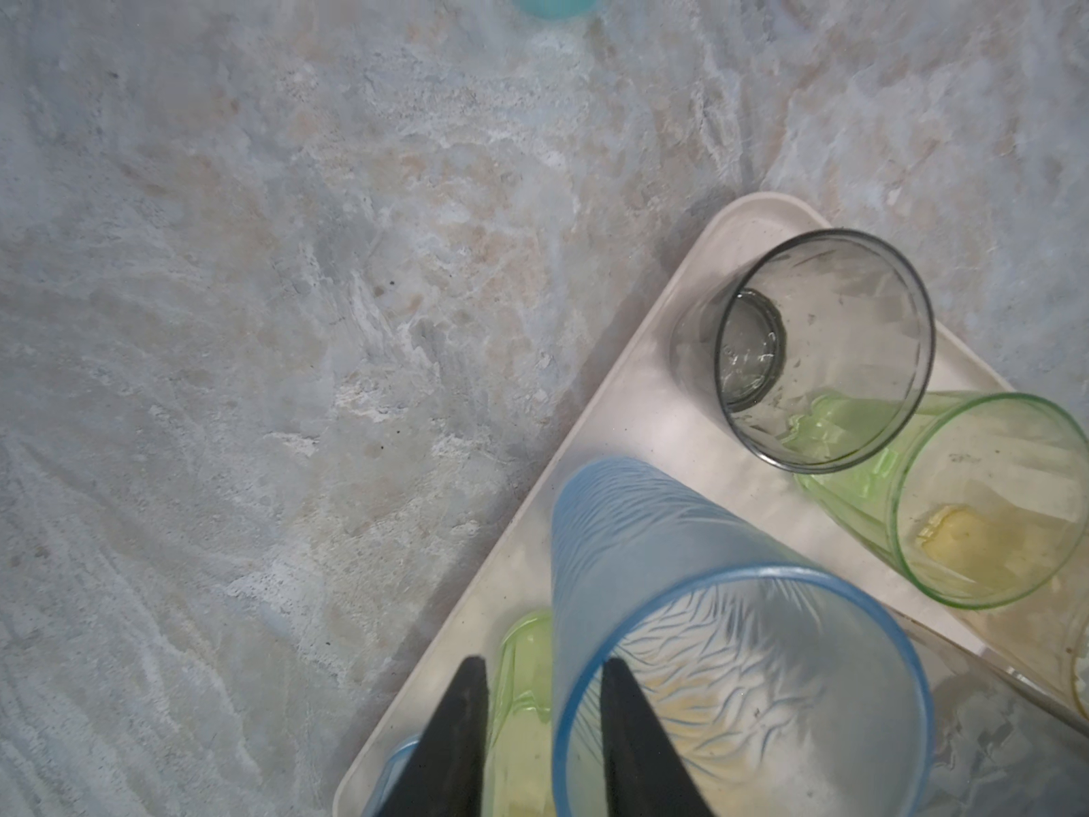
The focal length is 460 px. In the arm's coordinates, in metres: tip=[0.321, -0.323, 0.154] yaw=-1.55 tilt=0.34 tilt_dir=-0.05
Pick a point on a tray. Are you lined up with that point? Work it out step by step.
Tray: pixel (674, 438)
Going straight down, the gripper lands at: (549, 674)
Offset right in the image: about 0.067 m
Offset up in the image: about 0.022 m
Image right, in the arm's axes = (cos(yaw), sin(yaw)) = (cos(-1.55), sin(-1.55)) = (0.021, -1.000)
Image up, in the arm's axes = (-sin(yaw), cos(yaw)) = (1.000, 0.021)
Move = offset right * image right + offset up * image up = 0.067 * (0.021, -1.000) + 0.022 * (1.000, 0.021) = (0.023, -0.067) m
New position = tip + move = (0.321, -0.323) + (0.023, -0.067) = (0.344, -0.390) m
Distance to move = sqrt(0.023^2 + (-0.067)^2) = 0.071 m
Lined up (within 0.02 m)? 0.071 >= 0.02, so no
